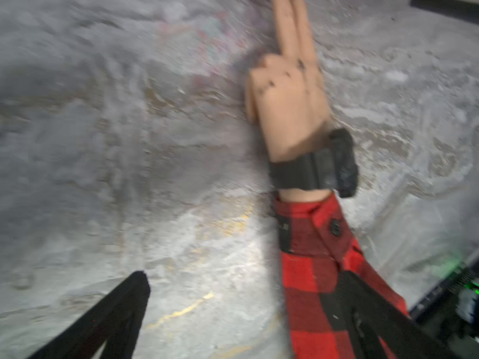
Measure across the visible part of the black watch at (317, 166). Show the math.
Physical size ~ 6.7 cm
Edge pixels: (270, 176), (355, 160)
Size in pixels = sqrt((355 - 270)**2 + (176 - 160)**2) = 86 px
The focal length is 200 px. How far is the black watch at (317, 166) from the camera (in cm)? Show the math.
Depth = focal length * physical size / size in pixels = 200 * 6.7 / 86 = 15.6 cm
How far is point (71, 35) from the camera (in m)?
0.176
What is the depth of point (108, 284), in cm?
17.6
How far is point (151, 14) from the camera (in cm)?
19.1
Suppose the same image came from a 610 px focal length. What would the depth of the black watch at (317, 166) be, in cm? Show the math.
Depth = focal length * physical size / size in pixels = 610 * 6.7 / 86 = 47.5 cm
